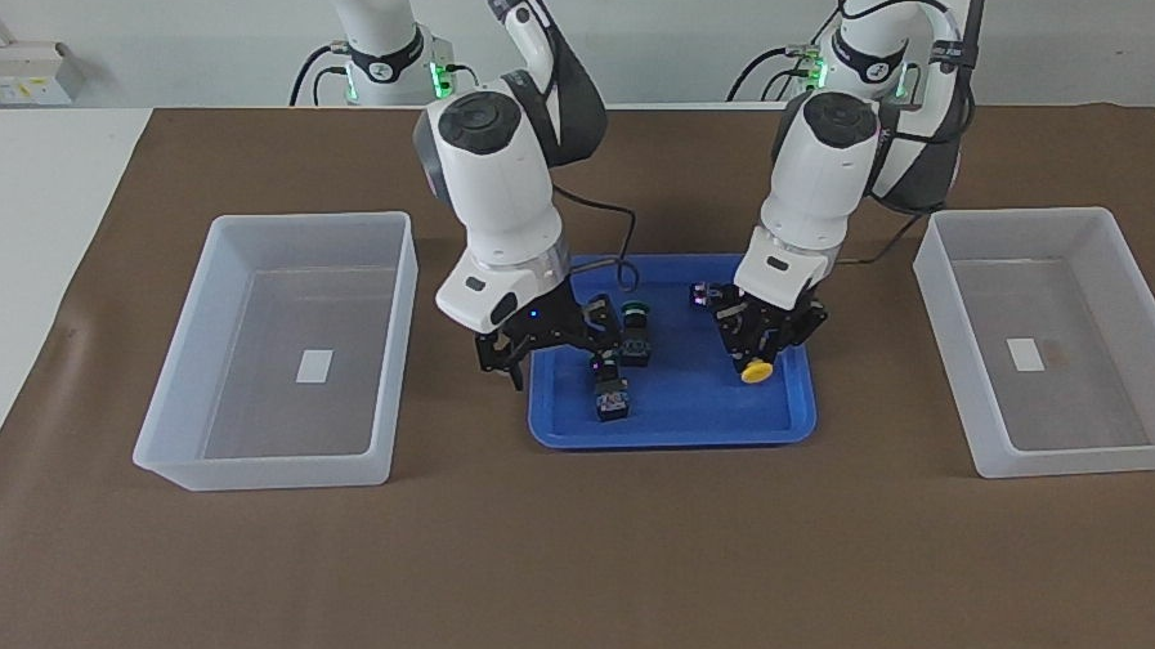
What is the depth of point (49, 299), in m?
1.014
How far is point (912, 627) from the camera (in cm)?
80.8
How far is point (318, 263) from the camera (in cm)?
104.9
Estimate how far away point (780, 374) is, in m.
0.968
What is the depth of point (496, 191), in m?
0.645
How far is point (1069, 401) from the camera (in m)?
0.965
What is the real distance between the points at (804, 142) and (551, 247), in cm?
24.7
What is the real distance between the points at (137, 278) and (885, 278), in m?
0.987
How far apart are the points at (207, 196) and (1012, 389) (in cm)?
110.8
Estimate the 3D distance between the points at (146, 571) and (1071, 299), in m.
1.144
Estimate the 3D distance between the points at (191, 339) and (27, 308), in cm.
29.5
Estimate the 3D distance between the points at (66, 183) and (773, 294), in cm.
102.6
